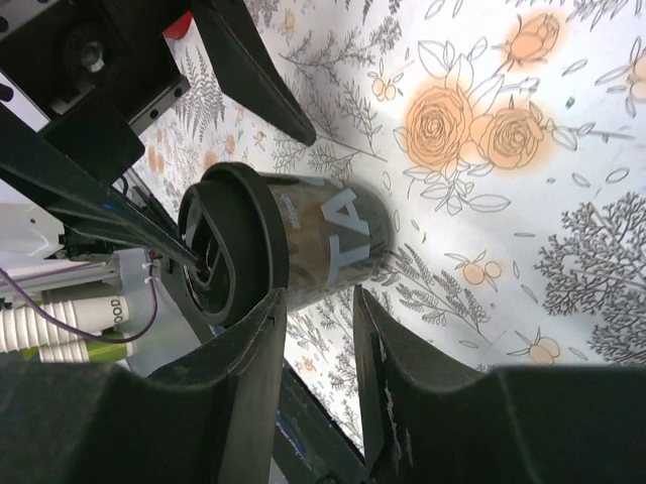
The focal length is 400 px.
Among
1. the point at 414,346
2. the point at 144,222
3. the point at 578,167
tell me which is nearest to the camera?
the point at 414,346

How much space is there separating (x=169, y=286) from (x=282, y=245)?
503 mm

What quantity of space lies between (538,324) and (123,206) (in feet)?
0.633

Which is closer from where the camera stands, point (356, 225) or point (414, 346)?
point (414, 346)

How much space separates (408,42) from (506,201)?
100 mm

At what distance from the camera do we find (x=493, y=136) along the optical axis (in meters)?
0.182

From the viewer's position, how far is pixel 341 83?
254 millimetres

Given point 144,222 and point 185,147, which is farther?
point 185,147

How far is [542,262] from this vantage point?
0.173 metres

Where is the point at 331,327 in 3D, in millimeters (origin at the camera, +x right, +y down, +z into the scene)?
(6, 62, 302)

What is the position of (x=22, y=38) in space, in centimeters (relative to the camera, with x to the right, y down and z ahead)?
(-12.5, -8.6, 16.3)

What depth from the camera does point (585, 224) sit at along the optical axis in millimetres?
157

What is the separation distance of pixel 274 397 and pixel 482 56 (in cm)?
17.0

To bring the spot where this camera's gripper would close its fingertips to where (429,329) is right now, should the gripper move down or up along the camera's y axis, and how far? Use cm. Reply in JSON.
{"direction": "down", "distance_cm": 2.9}

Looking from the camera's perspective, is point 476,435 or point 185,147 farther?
point 185,147

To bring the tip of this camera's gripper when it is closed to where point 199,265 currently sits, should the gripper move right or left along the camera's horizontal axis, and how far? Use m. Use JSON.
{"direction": "left", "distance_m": 0.059}

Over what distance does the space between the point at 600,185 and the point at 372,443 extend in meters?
0.133

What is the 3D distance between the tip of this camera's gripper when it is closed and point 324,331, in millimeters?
168

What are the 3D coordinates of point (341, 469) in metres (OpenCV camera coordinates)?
(0.015, 0.183, 0.322)

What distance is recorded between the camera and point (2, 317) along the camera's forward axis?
0.799m

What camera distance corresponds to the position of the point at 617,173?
5.78 inches

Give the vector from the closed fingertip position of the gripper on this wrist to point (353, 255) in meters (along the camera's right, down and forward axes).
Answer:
(0.018, -0.014, 0.065)

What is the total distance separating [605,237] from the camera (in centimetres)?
15.3

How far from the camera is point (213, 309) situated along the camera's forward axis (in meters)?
0.197

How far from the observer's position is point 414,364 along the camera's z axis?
80 millimetres

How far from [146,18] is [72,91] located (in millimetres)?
50

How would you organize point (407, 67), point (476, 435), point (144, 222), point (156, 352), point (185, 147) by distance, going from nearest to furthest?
point (476, 435) < point (144, 222) < point (407, 67) < point (185, 147) < point (156, 352)
